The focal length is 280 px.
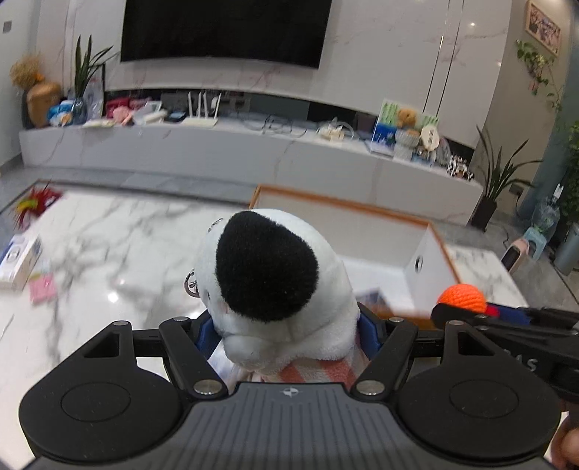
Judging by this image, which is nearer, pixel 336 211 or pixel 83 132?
pixel 336 211

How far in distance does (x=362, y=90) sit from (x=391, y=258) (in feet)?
4.293

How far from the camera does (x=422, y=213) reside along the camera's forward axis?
1.579 metres

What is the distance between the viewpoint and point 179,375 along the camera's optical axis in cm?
6.3

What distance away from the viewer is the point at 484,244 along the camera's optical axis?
57.99 inches

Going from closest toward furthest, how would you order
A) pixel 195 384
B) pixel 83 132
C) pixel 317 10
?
pixel 195 384 < pixel 317 10 < pixel 83 132

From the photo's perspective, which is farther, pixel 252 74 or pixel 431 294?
pixel 252 74

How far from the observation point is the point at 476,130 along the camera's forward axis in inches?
57.33

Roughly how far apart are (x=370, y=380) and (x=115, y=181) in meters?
1.698

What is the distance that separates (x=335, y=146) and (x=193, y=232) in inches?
43.21

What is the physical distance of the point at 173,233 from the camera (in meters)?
0.475

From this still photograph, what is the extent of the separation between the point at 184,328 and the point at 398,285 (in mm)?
426

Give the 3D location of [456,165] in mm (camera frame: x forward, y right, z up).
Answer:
(1466, 1042, 442)

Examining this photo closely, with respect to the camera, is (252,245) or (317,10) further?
(317,10)

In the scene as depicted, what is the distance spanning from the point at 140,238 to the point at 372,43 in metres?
1.525

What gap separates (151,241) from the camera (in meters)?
0.445

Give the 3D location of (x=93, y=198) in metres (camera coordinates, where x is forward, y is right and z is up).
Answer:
(0.525, -0.457, 0.089)

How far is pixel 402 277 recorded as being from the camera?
1.550ft

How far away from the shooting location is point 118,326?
8.3 centimetres

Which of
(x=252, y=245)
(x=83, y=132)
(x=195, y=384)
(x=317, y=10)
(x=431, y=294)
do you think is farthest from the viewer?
(x=83, y=132)

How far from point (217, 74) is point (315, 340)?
1666mm

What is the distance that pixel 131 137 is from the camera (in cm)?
135.2

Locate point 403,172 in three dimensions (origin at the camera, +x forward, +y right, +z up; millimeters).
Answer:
(1437, 642, 353)
